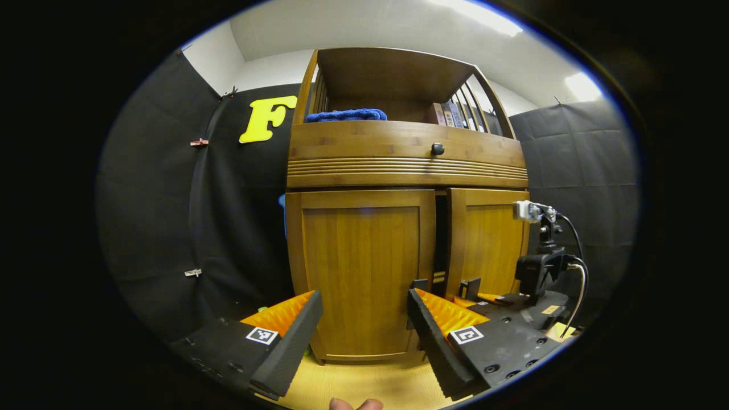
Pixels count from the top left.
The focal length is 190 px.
Comparing the spot at pixel 277,94 with the small dark round knob at 437,149, the object at greater depth is the spot at pixel 277,94.
The camera is separated from the spot at pixel 419,285 by 0.283 m.
The depth of the varnished bamboo double-door shoe cabinet at 407,228 is 0.319 m.
The folded blue cloth at 346,115 sits 0.359 m from the camera.
The camera is separated from the spot at pixel 413,141 by 0.319 m.
The offset in depth of the spot at pixel 433,176 relative to the spot at pixel 278,308 is 0.214 m.
